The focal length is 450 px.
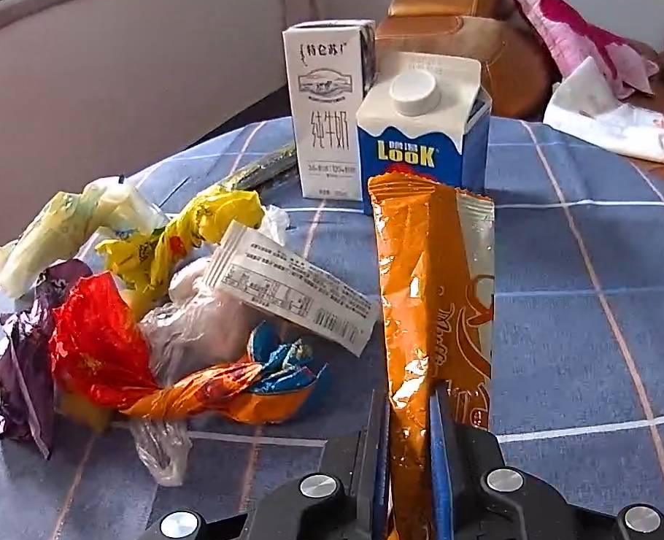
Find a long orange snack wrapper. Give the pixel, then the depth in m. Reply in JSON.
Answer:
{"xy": [434, 282], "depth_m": 0.132}

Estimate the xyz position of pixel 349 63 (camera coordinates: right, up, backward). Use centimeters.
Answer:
(0.8, 13.4, -27.2)

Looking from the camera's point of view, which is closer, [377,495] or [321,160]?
[377,495]

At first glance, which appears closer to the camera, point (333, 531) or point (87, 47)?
point (333, 531)

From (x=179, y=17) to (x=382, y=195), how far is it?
1857 millimetres

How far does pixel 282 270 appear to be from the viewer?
21.6cm

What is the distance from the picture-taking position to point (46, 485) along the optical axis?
17.3cm

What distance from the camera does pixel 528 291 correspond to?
9.38 inches

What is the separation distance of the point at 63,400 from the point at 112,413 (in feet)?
0.102

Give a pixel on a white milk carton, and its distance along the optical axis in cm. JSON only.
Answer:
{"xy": [328, 114], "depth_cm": 30.1}

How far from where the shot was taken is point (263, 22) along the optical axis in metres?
2.064

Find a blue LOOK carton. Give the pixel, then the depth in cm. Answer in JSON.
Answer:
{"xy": [423, 136], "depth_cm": 26.3}

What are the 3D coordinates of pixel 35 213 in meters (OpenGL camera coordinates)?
(-0.957, 0.184, -1.205)

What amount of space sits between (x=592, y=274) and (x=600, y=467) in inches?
5.10

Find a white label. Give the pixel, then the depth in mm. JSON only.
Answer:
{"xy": [292, 289], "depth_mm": 212}

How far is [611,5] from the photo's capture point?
172.8 cm

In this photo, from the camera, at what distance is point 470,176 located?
280 millimetres

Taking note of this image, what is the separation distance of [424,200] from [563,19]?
1.292m

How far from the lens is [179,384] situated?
19.4cm

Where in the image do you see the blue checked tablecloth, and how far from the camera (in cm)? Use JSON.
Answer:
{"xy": [627, 318], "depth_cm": 20.8}

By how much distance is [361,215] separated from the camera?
0.320 meters

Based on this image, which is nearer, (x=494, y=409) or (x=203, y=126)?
(x=494, y=409)
